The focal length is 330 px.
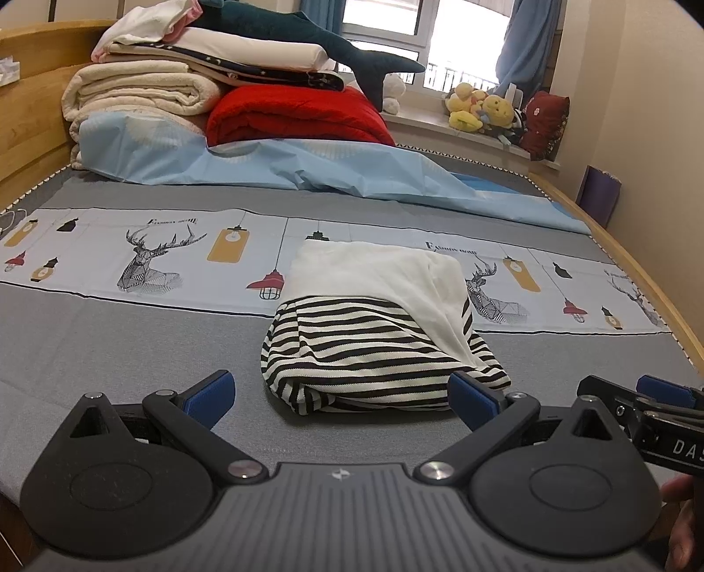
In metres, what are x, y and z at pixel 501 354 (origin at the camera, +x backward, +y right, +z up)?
(-0.455, 0.240, -0.090)

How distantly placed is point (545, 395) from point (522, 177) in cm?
133.2

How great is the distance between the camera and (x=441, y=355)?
352 mm

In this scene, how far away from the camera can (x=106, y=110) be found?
2.237 feet

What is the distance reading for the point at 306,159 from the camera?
819 millimetres

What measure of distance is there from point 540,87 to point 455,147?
35.47 inches

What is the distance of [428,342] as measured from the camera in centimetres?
38.6

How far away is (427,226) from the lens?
0.754 m

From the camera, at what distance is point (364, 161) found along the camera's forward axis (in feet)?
2.738

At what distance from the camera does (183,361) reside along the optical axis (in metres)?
0.372

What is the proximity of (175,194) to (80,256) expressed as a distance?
0.310 m

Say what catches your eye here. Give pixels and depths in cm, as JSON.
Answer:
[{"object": "folded garment", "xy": [379, 326], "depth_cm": 36.7}]

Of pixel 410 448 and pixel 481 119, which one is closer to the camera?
pixel 410 448

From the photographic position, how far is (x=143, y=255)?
20.39 inches

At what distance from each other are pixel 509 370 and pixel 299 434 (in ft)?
1.019

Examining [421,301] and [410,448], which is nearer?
[410,448]

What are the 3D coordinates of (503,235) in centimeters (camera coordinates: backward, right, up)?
(-79.1, 42.4, 16.0)

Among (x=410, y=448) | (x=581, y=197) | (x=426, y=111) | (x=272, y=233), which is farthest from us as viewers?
(x=426, y=111)
